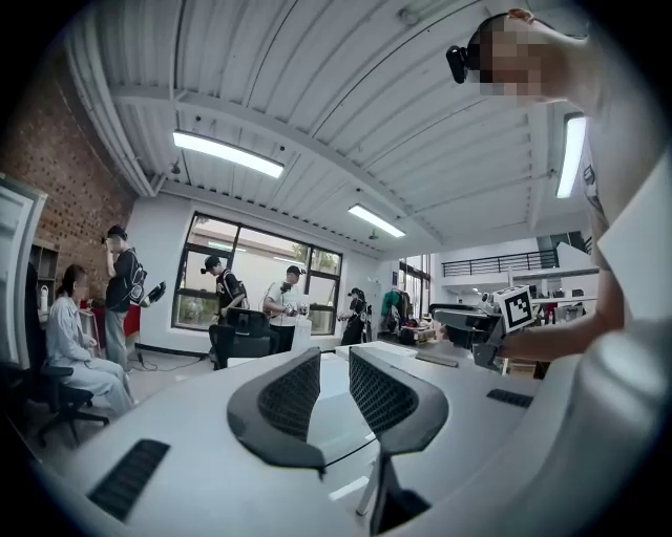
Tell me if the surface at (x=368, y=226) is beyond 20 ft from the camera.
(A) No
(B) Yes
A
As seen in the photo, which lies farther from the camera: the surface at (x=450, y=273) or the surface at (x=474, y=221)?
(A) the surface at (x=474, y=221)
(B) the surface at (x=450, y=273)
B
the depth at the surface at (x=433, y=263)?
(A) 3.7 ft
(B) 8.0 ft
(C) 17.3 ft
(D) 1.7 ft
C
Relative to the surface at (x=201, y=254), how far back does the surface at (x=359, y=232) sit?
(A) 5.7 ft
(B) 3.5 ft
(C) 2.2 ft
B
